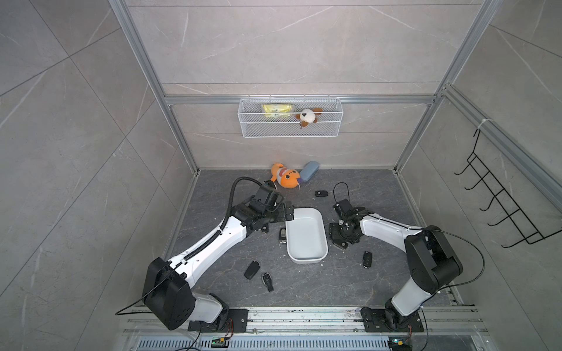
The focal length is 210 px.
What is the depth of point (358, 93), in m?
0.933
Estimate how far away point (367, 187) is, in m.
1.154
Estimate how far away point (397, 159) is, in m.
1.232
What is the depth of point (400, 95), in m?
0.935
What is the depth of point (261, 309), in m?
0.786
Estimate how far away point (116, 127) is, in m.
0.708
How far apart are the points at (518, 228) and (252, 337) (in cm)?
89.1
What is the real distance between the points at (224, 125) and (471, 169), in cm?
104.8
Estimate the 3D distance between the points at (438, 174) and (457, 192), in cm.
13.9
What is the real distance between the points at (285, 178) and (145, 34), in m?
0.776
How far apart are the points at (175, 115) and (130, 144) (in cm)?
30.6
